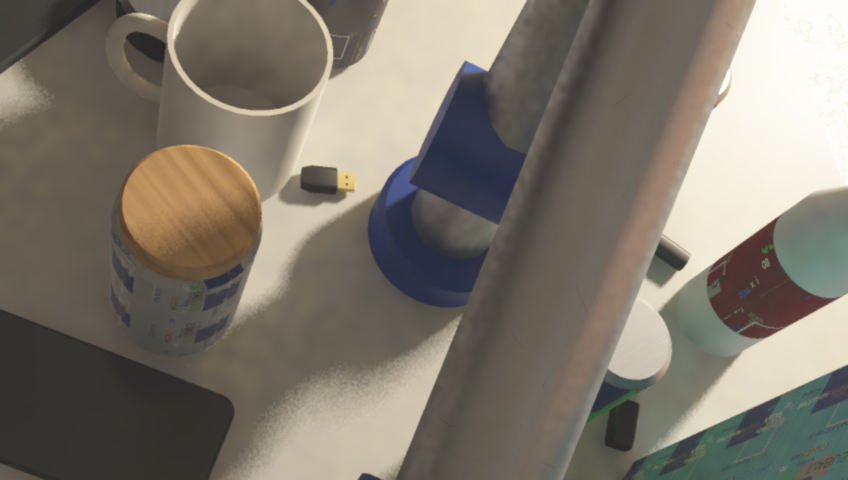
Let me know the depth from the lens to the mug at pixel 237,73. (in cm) 65.3 cm
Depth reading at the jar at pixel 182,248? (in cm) 47.7 cm
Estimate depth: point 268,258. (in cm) 62.8 cm
